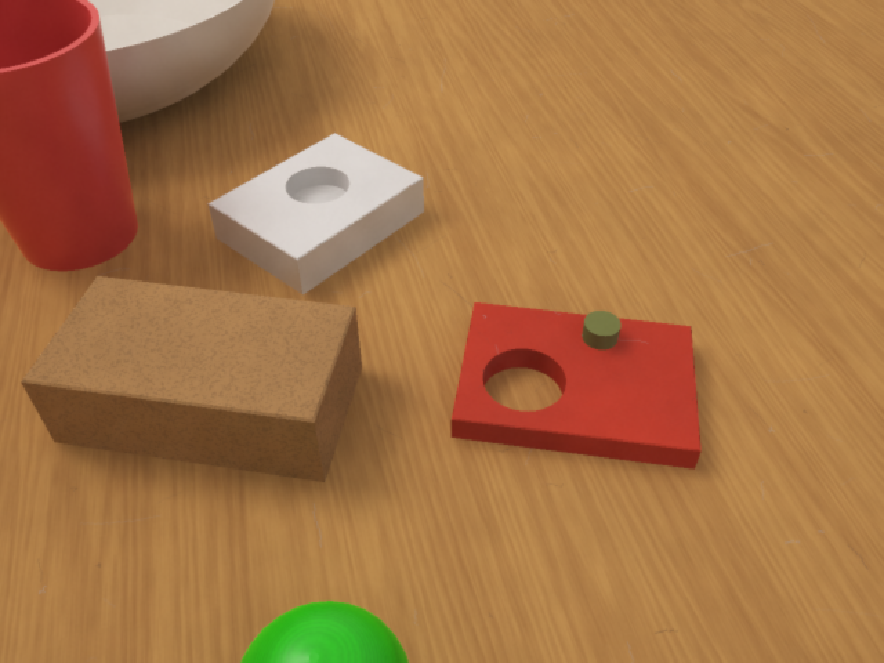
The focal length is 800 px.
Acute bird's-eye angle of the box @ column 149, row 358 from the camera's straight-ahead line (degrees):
80 deg
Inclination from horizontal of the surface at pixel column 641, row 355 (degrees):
0 deg
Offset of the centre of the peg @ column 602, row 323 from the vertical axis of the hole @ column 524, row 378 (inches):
1.5in
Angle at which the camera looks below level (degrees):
45 deg
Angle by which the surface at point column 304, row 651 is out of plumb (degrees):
81 deg
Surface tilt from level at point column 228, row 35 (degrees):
75 deg
